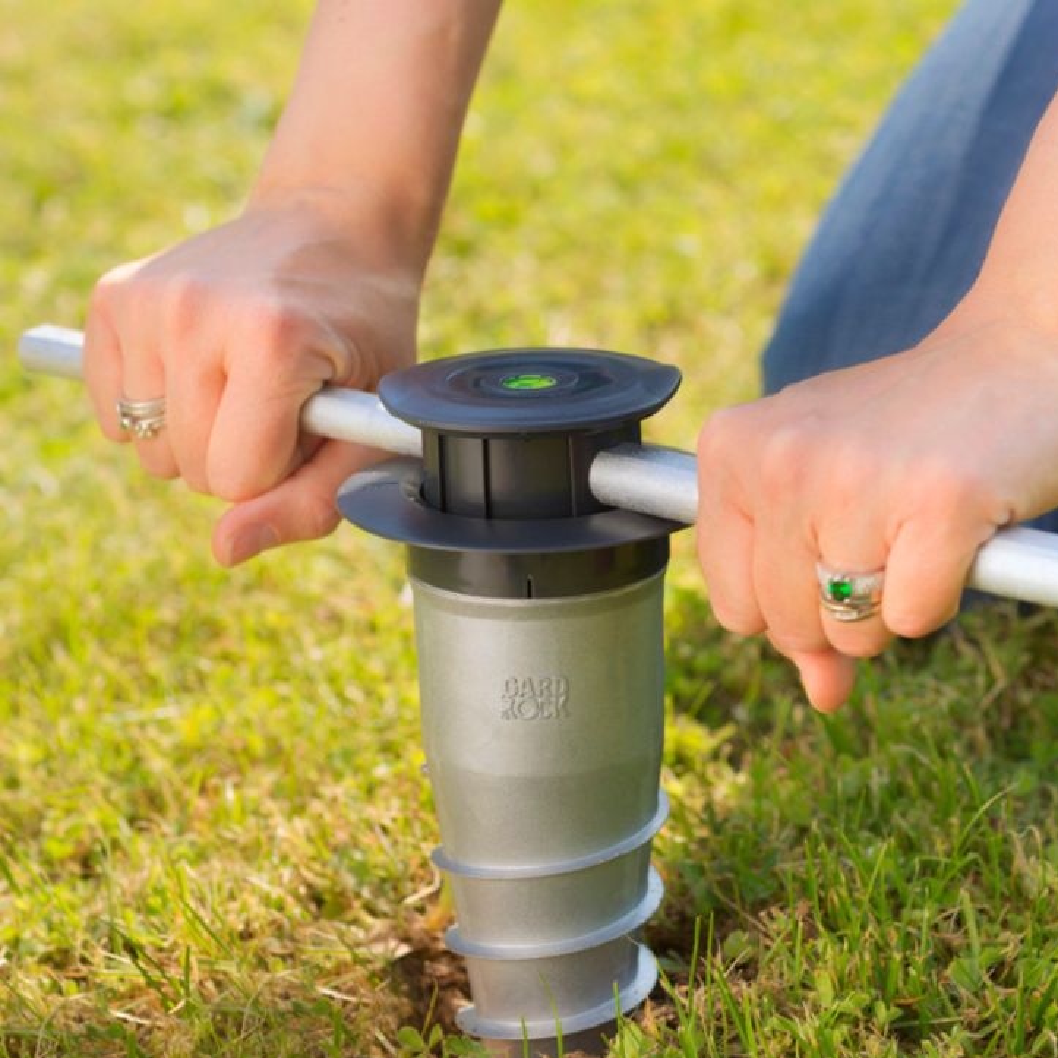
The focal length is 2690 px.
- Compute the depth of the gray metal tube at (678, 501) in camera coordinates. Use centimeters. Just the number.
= 85.5
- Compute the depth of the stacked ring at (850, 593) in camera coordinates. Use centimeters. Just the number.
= 79.4
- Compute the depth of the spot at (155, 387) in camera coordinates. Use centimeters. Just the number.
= 99.6
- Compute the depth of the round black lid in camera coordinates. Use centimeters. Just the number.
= 88.0
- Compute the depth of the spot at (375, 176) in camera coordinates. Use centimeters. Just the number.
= 104.0
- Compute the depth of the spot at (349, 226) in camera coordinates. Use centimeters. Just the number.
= 102.9
